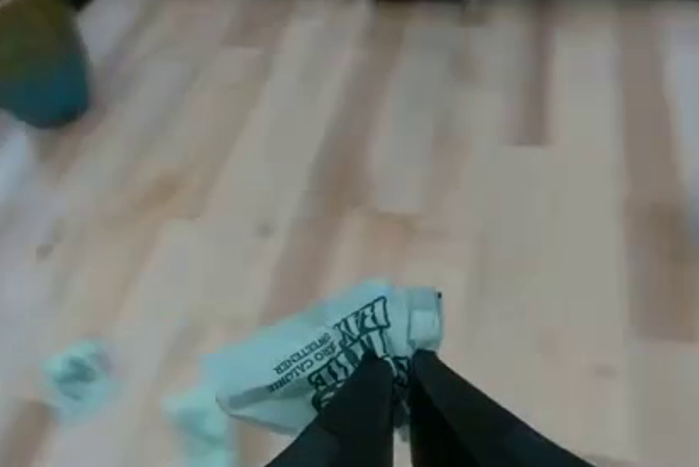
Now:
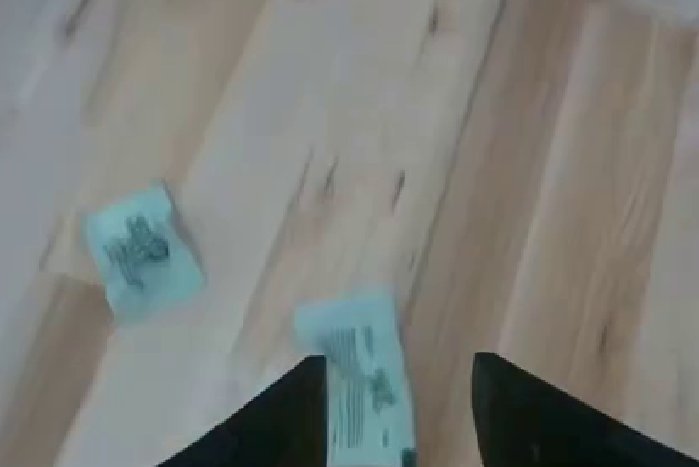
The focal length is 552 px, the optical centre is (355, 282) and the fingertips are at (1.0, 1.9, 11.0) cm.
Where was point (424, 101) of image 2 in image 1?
[255, 276]
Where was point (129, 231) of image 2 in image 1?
[70, 365]
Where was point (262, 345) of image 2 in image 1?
[146, 425]
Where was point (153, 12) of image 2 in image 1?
[97, 237]
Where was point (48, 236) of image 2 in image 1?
[15, 377]
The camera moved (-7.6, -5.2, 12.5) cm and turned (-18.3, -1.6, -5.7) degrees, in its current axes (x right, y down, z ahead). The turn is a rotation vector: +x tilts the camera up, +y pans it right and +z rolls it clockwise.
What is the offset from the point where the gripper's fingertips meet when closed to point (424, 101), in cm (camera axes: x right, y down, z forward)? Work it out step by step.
Same point in image 1: (255, 276)
Lens distortion: small
Corrected for the turn = (255, 276) rotated by (18.3, 1.6, 5.7) degrees = (276, 84)
Disparity in x = 276 - 424 = -148 px
Pixels from centre = 276 - 355 = -79 px
Depth = (focal length · move right - pixels from centre · move ahead) / disparity = (552 · (-7.6) - (-79) · 12.5) / (-148) = (-4195.2 - (-987.5)) / (-148) = -3207.7 / (-148) = 21.7 cm
Right of the camera = (x - centre x) · depth / focal length = (424 - 355) · 21.7 / 552 = 2.7 cm
Down from the camera = (y - centre y) · depth / focal length = (101 - 282) · 21.7 / 552 = -7.1 cm
Offset = (right, down, depth) - fingertips = (2.7, -7.1, 21.7) - (1.0, 1.9, 11.0) = (1.7, -9.0, 10.7) cm
Between the fingers? no
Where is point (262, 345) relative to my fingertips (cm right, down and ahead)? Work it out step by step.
Same point in image 1: (146, 425)
Lens distortion: small
Corrected for the turn = (146, 425) rotated by (18.3, 1.6, 5.7) degrees = (164, 225)
Disparity in y = 225 - 345 = -120 px
Pixels from centre = 225 - 282 = -57 px
Depth = (focal length · move down - pixels from centre · move ahead) / disparity = (552 · (-5.2) - (-57) · 12.5) / (-120) = (-2870.4 - (-712.5)) / (-120) = -2157.9 / (-120) = 18.0 cm
Right of the camera = (x - centre x) · depth / focal length = (262 - 355) · 18.0 / 552 = -3.0 cm
Down from the camera = (y - centre y) · depth / focal length = (345 - 282) · 18.0 / 552 = 2.1 cm
Offset = (right, down, depth) - fingertips = (-3.0, 2.1, 18.0) - (1.0, 1.9, 11.0) = (-4.0, 0.2, 7.0) cm
Between the fingers? no
